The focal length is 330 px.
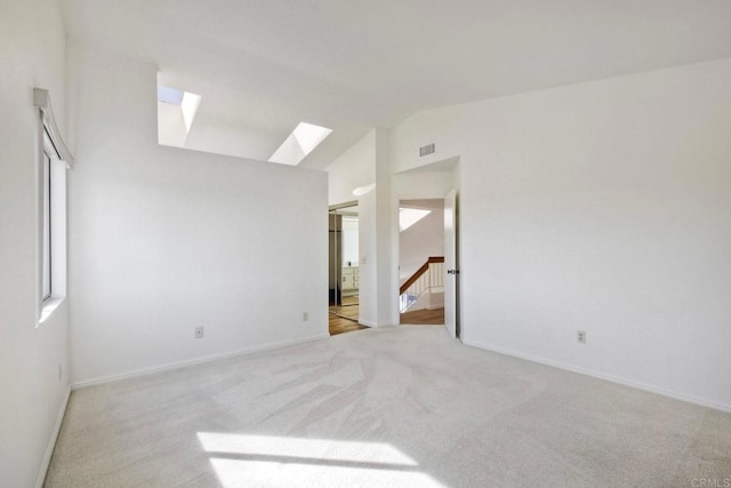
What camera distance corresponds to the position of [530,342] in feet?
11.9

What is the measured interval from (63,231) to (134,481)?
2117 mm

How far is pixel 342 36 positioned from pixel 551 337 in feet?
11.6

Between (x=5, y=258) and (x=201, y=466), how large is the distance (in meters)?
1.39

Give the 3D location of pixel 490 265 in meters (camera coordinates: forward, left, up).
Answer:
(4.00, -1.51, -0.26)

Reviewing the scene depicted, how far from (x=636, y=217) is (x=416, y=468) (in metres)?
2.78

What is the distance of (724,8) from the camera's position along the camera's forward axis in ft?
6.84

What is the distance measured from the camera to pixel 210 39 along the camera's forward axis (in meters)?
2.89

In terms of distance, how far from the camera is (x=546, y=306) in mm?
3508

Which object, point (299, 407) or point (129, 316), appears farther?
point (129, 316)

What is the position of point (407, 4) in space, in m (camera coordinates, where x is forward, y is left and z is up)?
(2.36, -0.30, 1.71)

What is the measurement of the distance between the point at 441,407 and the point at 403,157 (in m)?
3.59

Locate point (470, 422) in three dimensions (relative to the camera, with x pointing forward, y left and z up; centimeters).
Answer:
(230, -72, -123)

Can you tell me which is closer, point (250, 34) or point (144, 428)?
point (144, 428)

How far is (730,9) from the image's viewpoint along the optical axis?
2084mm

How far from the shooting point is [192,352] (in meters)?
3.46

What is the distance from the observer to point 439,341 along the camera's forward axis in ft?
14.3

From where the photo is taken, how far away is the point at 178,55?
3.13 meters

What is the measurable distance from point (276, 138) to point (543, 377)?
488cm

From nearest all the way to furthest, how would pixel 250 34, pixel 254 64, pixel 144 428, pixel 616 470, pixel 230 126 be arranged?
pixel 616 470, pixel 144 428, pixel 250 34, pixel 254 64, pixel 230 126

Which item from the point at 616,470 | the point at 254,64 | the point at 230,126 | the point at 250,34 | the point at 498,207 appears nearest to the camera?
the point at 616,470

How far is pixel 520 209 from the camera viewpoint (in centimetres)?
373

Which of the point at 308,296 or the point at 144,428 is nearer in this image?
the point at 144,428
